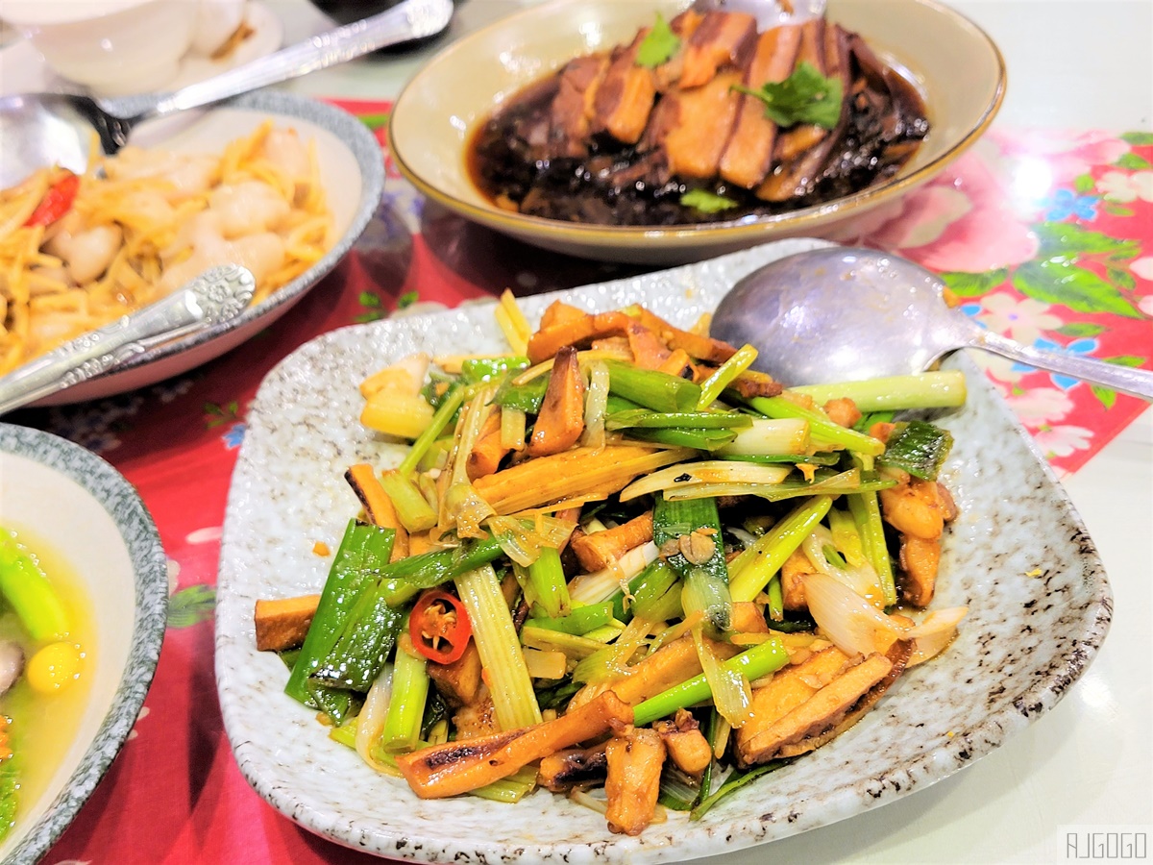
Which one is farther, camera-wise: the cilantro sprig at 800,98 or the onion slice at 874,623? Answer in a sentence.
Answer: My answer is the cilantro sprig.
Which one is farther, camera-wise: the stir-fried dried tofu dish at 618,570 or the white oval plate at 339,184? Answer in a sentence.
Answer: My answer is the white oval plate.
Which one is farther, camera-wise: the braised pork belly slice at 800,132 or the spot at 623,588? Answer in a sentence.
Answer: My answer is the braised pork belly slice at 800,132.
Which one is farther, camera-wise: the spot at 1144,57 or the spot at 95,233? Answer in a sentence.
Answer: My answer is the spot at 1144,57.
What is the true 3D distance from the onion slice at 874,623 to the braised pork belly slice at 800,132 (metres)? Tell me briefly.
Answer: Just about 0.211m.
